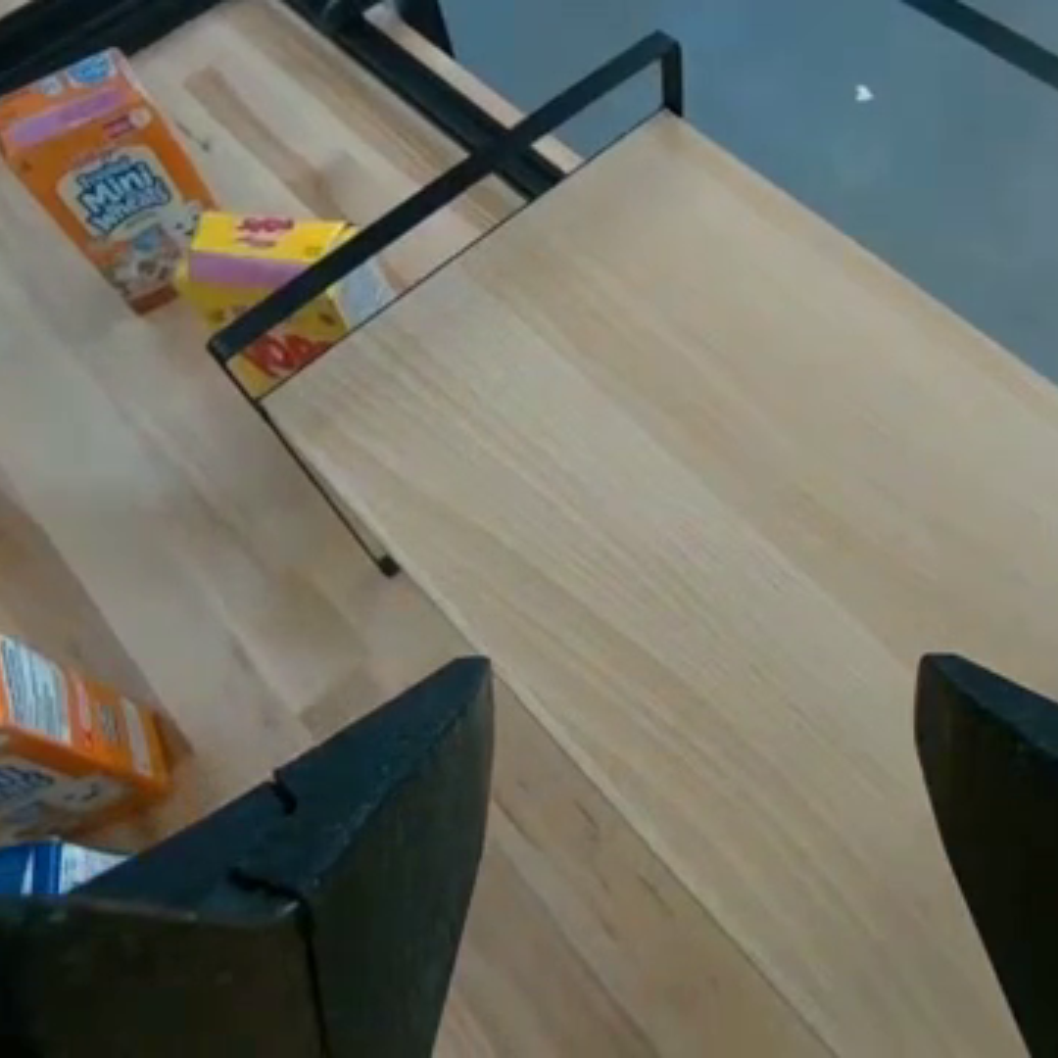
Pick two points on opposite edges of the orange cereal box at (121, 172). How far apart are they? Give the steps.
Actual size ≈ 7.0 cm
Edges: (57, 216), (174, 138)
Size in the image = sqrt((174 - 57)^2 + (216 - 138)^2) = 141 px
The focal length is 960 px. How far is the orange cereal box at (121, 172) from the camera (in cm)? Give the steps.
Depth = focal length * actual size / size in the image = 960 * 7.0 / 141 = 47.7 cm
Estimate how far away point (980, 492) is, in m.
0.299
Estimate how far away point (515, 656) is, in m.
0.288
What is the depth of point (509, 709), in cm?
43.2
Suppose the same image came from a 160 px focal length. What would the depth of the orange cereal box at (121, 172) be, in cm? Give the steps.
Depth = focal length * actual size / size in the image = 160 * 7.0 / 141 = 7.9 cm
